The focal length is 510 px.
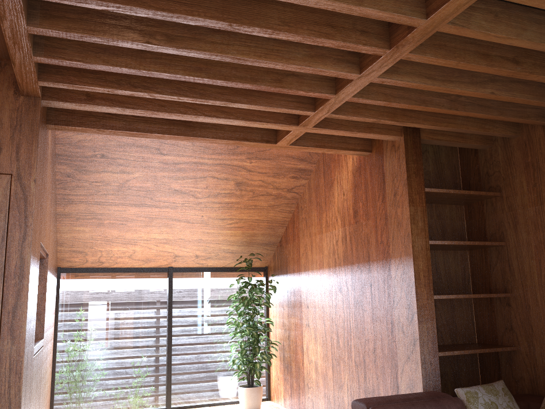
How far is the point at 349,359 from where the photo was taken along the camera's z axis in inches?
169

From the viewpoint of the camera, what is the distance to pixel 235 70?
8.90 ft

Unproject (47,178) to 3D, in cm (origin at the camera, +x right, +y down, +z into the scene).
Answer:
(-156, -18, 354)

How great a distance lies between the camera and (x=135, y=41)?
226 centimetres

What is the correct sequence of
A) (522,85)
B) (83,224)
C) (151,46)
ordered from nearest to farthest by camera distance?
(151,46) < (522,85) < (83,224)

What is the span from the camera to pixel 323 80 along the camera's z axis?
289 centimetres

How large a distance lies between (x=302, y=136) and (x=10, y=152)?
2.00m

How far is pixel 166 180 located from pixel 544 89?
10.5 feet

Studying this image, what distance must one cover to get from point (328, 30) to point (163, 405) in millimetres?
4701

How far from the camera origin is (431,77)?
9.20 feet

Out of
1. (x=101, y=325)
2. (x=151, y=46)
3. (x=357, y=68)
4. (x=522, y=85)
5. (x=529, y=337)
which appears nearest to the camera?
(x=151, y=46)

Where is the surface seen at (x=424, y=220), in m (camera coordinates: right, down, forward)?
(1.07, 0.11, 3.59)

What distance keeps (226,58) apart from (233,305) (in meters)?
3.73

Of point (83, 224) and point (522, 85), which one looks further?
point (83, 224)

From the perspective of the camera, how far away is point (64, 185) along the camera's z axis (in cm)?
461

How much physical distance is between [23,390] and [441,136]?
315 centimetres

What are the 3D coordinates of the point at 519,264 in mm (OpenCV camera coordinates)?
(1792, 432, 3690)

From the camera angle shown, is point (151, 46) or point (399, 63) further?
point (399, 63)

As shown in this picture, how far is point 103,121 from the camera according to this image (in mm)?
3388

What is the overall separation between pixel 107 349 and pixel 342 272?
280 cm

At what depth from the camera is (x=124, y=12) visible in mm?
2024

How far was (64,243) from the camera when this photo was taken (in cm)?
521
